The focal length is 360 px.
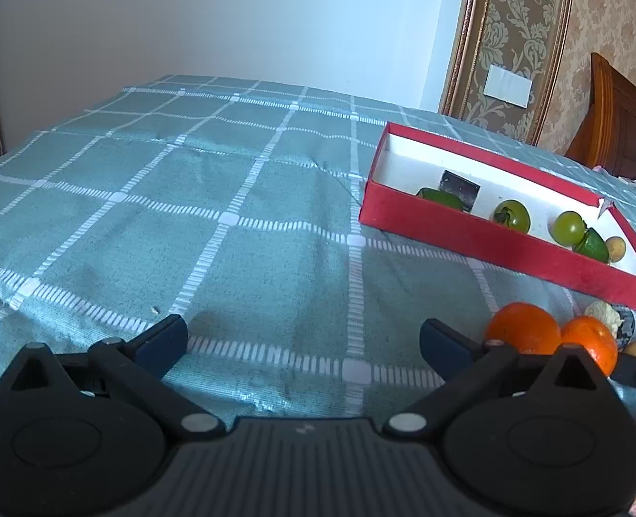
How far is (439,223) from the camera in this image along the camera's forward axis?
0.755 feet

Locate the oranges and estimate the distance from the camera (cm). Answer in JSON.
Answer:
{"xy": [523, 329], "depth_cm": 14.5}

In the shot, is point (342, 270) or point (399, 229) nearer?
point (342, 270)

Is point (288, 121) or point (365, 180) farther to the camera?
point (288, 121)

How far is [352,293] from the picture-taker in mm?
193

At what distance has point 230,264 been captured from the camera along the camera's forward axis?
0.20m

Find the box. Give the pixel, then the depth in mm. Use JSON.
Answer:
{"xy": [504, 243], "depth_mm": 224}

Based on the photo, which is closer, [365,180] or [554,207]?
[365,180]

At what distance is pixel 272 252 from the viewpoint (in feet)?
0.69

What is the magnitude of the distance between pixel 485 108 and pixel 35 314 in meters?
1.00

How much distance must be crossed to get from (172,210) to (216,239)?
0.150 feet

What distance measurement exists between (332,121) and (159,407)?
446 mm

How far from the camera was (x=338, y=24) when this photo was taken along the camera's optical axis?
2.340 feet

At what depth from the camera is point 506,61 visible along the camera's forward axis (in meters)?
0.74

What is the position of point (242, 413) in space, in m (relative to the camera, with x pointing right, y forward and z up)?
(-0.029, 0.126, -0.060)

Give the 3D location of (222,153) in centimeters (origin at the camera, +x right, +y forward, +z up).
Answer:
(-8.9, 31.4, 9.8)

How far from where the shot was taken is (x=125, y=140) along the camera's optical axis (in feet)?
1.00

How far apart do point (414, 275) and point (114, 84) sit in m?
0.85

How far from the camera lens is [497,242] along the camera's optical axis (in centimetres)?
22.6
